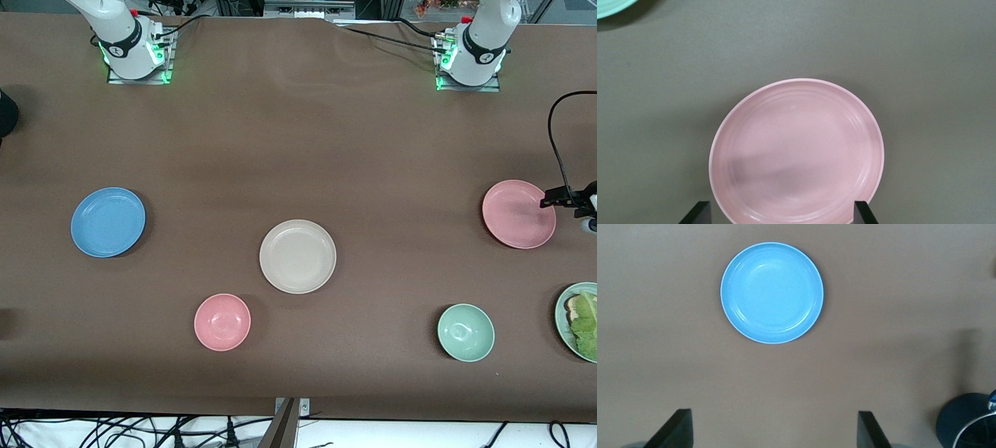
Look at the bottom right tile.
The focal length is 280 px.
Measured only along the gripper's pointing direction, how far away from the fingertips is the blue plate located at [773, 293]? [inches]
15.7
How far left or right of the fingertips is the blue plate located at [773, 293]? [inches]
1.2 left
